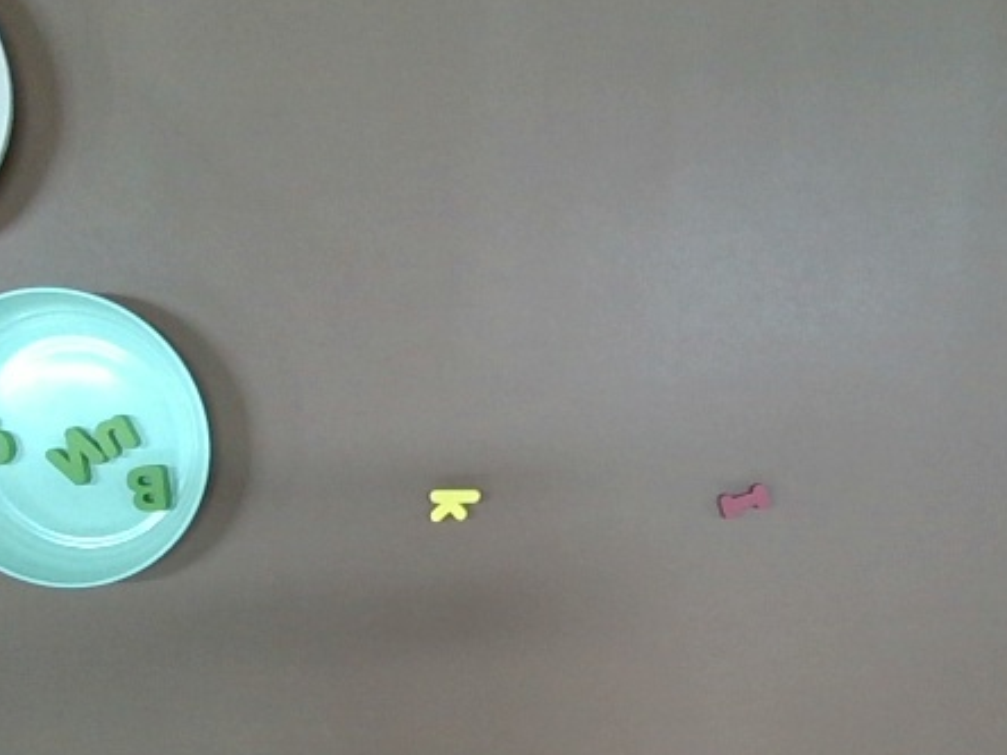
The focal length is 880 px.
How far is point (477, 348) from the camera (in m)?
0.59
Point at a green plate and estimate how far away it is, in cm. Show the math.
Position in the image: (41, 370)
Endpoints: (58, 289), (58, 586)
Size in the image = 586 - 289 = 297 px
Physical size ≈ 19.7 cm
Distance from the camera = focal length * physical size / size in the image = 880 * 19.7 / 297 = 58.4 cm
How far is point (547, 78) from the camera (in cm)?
56.0
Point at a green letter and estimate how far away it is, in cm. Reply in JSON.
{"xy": [148, 484], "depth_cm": 58.8}
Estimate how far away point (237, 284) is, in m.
0.58
